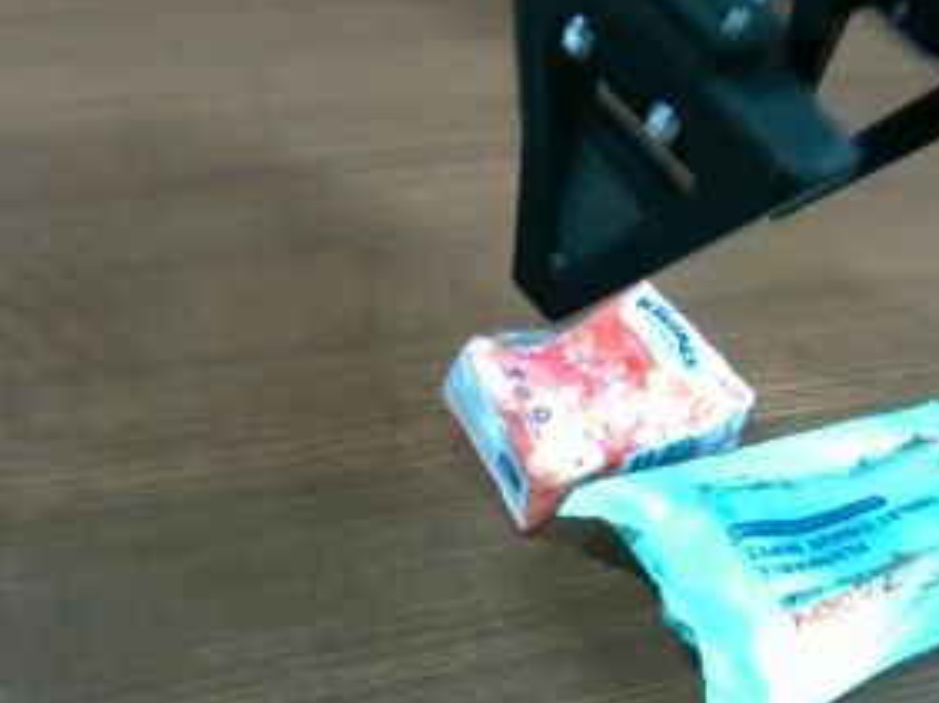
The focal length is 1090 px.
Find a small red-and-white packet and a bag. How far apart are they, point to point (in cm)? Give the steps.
Small red-and-white packet: pixel (591, 398), depth ≈ 28.7 cm
Bag: pixel (837, 544), depth ≈ 26.2 cm
Offset across the image ≈ 6.9 cm
Depth offset = 28.7 − 26.2 = 2.5 cm
Total distance = √(offset across the image² + depth offset²) = √(6.9² + 2.5²) = 7.3 cm
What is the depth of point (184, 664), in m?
0.255
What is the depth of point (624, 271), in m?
0.201
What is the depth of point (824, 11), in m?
0.165
